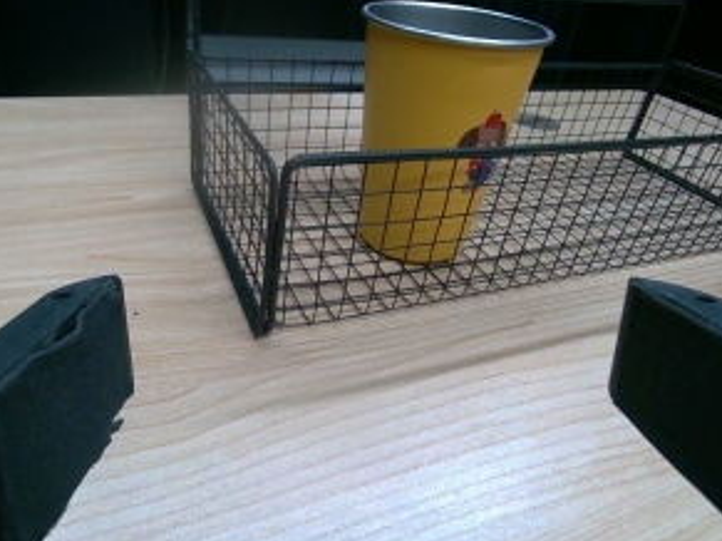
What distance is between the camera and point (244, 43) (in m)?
1.697

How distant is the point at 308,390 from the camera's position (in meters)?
0.205

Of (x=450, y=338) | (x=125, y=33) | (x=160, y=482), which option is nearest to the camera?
(x=160, y=482)

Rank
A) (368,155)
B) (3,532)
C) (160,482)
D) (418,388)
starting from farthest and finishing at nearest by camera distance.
(418,388), (368,155), (160,482), (3,532)

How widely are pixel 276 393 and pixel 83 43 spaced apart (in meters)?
1.557

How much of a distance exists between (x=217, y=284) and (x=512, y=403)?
13.8 cm

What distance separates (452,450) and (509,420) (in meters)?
0.030

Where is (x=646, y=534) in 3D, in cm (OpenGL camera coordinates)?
(9.1, -8.4, -17.9)

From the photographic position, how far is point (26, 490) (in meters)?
0.060

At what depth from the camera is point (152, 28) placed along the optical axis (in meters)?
1.403

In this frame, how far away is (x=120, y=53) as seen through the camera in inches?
55.88

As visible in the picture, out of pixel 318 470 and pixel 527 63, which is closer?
pixel 318 470

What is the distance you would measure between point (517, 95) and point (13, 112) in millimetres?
352

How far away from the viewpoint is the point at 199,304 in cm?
23.5

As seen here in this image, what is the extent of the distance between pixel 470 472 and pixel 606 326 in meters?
0.122

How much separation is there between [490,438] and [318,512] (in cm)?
7.1

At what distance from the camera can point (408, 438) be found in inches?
7.67

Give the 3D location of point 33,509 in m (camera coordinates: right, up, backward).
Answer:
(-0.039, -0.029, -0.061)

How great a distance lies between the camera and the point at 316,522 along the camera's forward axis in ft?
0.534

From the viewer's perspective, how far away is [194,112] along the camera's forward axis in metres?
0.293

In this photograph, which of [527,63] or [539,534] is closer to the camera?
[539,534]

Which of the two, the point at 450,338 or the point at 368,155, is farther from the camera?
the point at 450,338

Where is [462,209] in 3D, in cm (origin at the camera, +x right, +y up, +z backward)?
(4.9, 3.0, -26.8)
